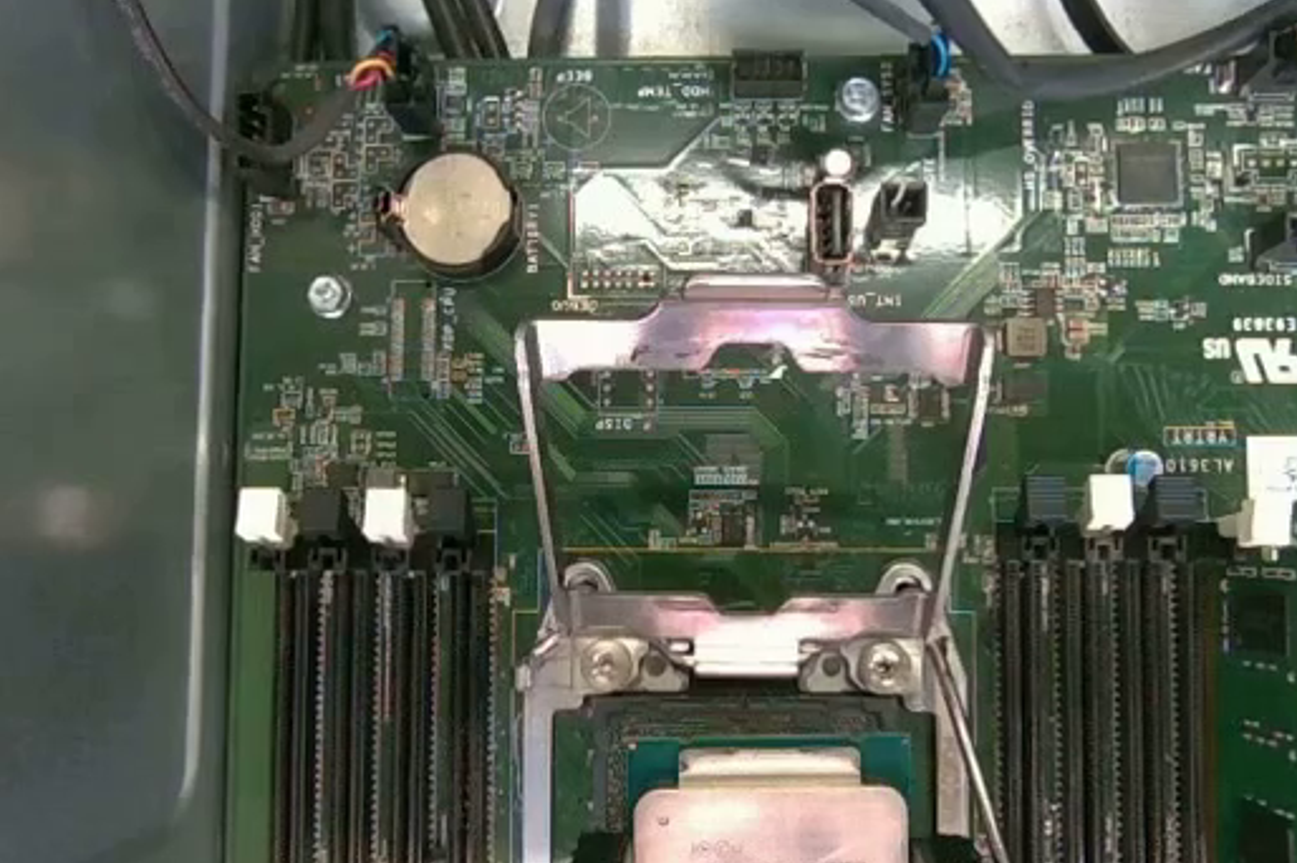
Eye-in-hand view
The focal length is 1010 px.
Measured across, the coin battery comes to 23 mm.
